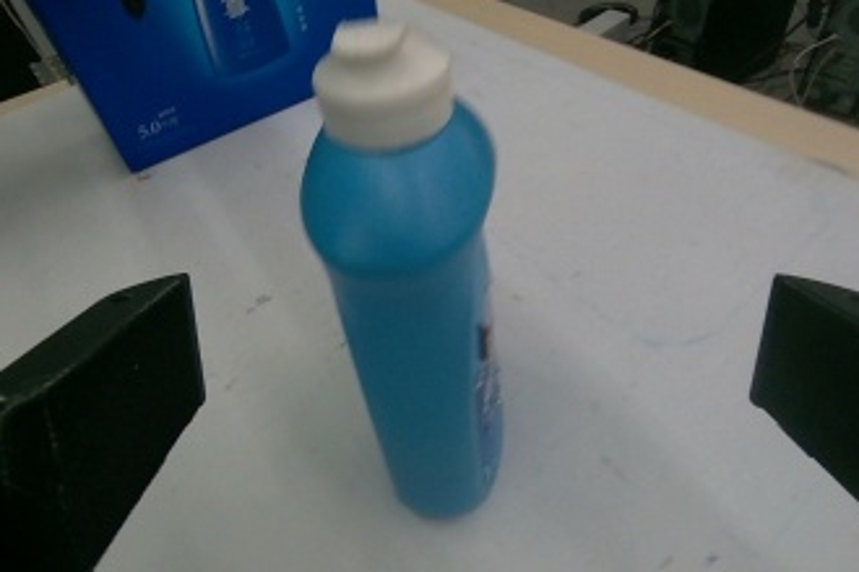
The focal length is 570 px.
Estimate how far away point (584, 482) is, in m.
0.242
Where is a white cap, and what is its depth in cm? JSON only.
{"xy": [383, 71], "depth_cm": 13.0}
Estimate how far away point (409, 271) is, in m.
0.140
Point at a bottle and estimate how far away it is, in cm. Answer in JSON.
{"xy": [399, 167], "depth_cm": 13.5}
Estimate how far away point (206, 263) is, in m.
0.367
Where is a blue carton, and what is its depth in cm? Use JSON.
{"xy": [188, 29], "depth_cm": 41.8}
